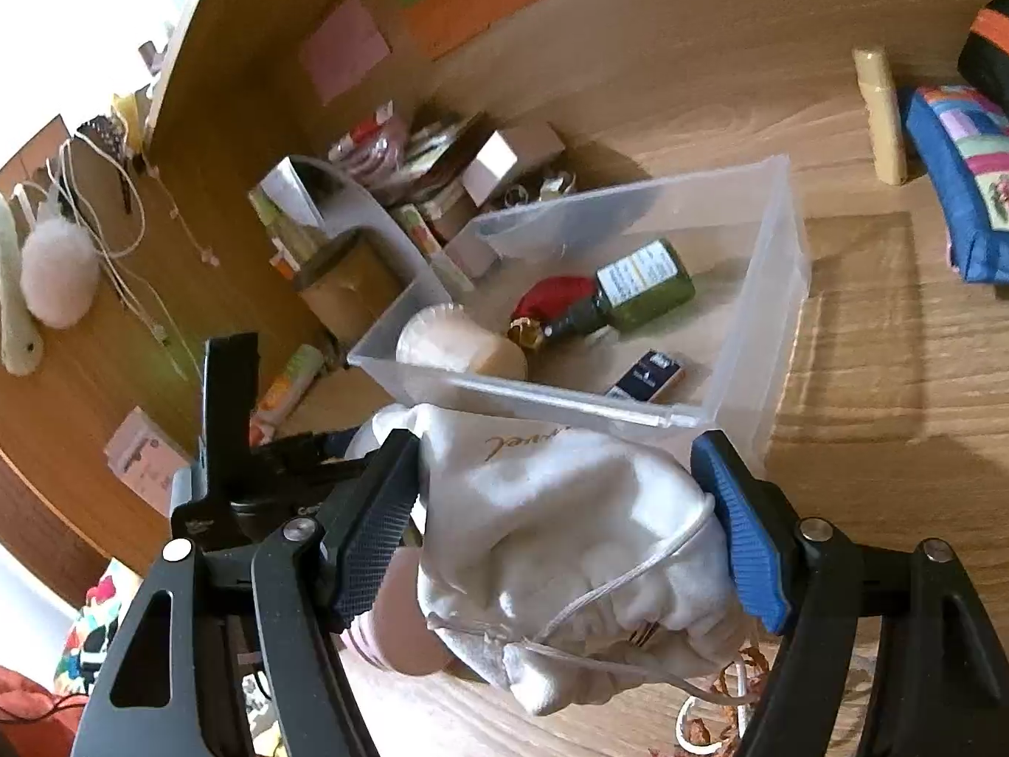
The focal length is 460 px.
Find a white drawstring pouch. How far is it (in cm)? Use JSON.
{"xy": [575, 573], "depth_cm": 8.4}
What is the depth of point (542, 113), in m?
0.399
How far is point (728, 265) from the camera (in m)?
0.279
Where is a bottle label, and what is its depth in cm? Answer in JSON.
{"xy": [649, 267], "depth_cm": 25.4}
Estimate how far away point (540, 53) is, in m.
0.352
